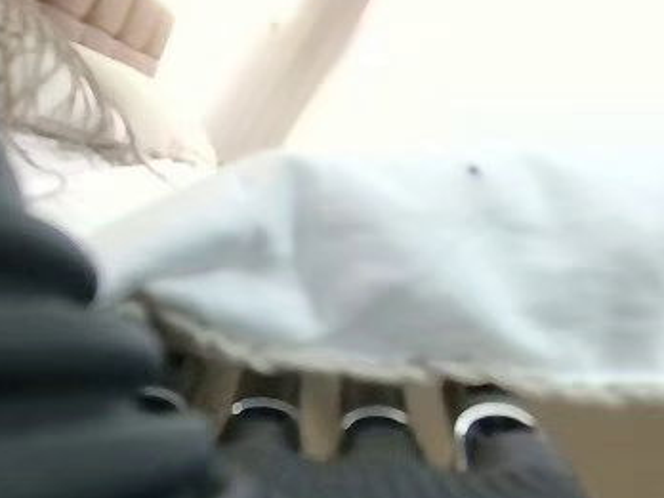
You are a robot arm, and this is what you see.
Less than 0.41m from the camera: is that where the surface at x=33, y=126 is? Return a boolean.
False
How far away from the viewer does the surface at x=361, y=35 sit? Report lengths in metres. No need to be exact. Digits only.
3.1
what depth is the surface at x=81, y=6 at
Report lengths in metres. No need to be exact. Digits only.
1.5
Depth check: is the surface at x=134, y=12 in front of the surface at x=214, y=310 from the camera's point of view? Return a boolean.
False
